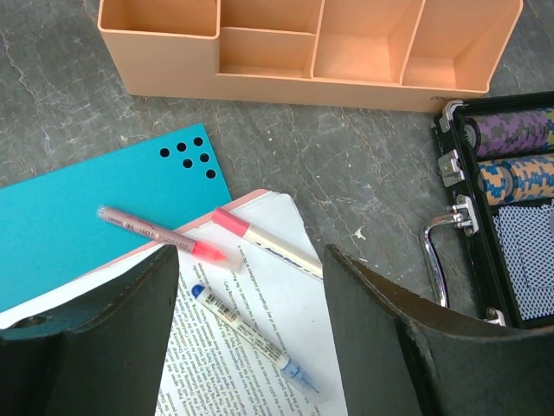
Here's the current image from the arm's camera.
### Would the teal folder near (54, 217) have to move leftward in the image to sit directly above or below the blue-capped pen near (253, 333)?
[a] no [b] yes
a

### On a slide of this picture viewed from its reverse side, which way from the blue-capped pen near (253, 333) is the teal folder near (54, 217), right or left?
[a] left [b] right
b

